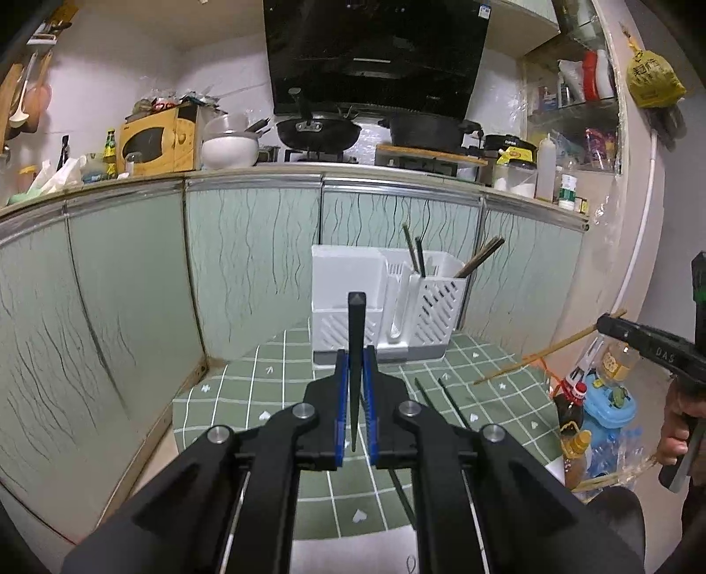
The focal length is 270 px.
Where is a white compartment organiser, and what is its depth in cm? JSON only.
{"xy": [410, 311], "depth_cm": 41.5}
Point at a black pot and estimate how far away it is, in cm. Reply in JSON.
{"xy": [410, 130], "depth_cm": 82.7}
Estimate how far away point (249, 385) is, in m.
0.371
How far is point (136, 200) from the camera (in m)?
0.498
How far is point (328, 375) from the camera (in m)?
0.416
